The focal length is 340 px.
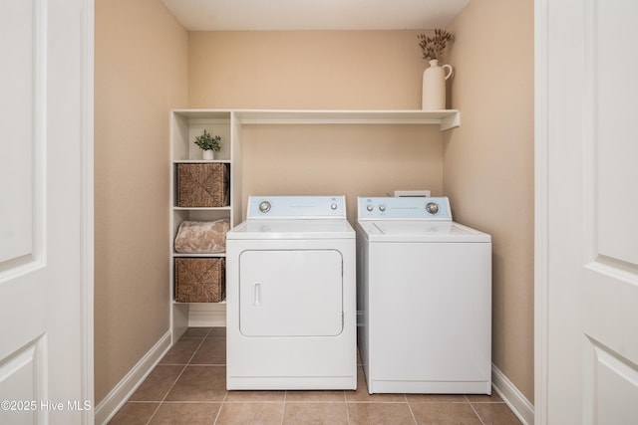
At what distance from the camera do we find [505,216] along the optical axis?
5.78 ft

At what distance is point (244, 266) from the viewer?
180 cm

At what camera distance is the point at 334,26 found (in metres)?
2.54

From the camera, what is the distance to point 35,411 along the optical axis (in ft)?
2.44

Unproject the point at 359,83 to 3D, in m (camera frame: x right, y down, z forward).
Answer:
(0.31, -0.99, 2.62)

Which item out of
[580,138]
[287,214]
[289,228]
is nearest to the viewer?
[580,138]

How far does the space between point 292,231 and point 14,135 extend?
1.29m

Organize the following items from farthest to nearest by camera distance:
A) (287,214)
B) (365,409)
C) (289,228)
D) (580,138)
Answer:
(287,214), (289,228), (365,409), (580,138)

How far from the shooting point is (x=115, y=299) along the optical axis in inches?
66.9

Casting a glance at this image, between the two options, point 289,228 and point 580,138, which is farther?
point 289,228

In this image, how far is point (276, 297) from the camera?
1803 mm

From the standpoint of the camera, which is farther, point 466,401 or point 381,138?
point 381,138

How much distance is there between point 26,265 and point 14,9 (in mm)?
508

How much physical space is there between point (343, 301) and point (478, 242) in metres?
0.76

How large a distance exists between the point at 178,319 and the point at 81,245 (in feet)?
5.89

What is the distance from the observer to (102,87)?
1.58 m

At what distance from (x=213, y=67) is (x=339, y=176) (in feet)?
4.18

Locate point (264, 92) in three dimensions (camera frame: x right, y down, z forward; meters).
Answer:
(-0.42, -0.92, 2.62)

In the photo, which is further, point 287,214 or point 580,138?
point 287,214

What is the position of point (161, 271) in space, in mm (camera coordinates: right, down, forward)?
(-1019, 382, 2223)

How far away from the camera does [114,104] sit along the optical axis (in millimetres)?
1682

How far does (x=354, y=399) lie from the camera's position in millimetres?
1773

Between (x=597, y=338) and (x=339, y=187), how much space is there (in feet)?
6.59
